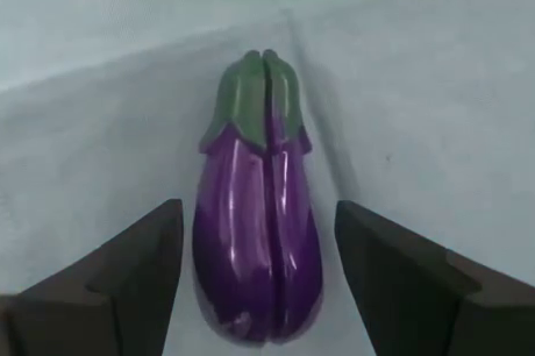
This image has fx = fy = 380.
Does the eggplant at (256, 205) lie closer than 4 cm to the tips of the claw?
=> Yes
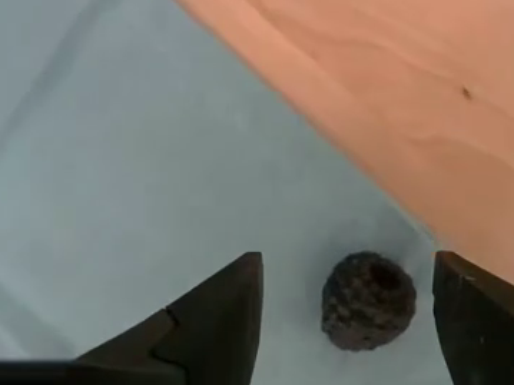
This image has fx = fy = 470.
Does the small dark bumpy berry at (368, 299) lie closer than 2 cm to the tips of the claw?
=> Yes
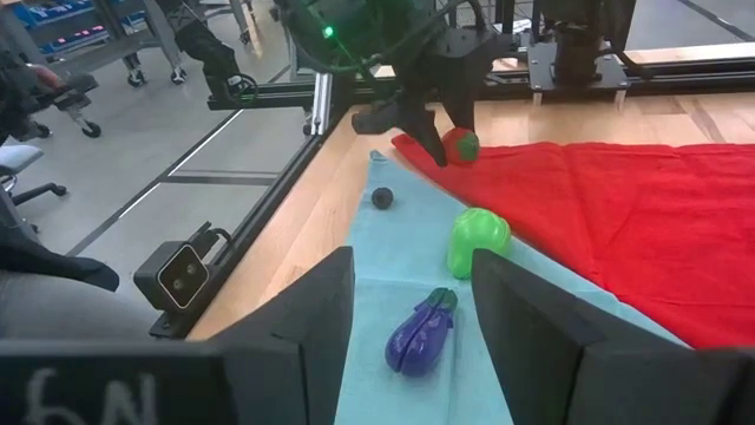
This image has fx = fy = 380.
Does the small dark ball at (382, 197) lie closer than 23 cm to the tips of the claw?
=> No
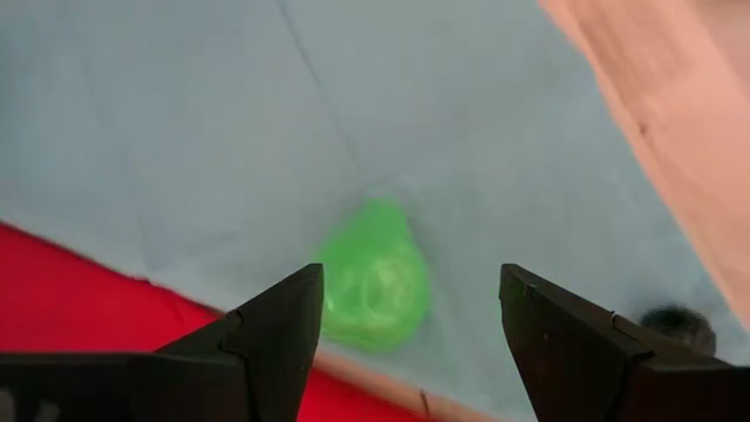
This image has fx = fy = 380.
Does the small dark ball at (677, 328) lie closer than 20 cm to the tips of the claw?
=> Yes
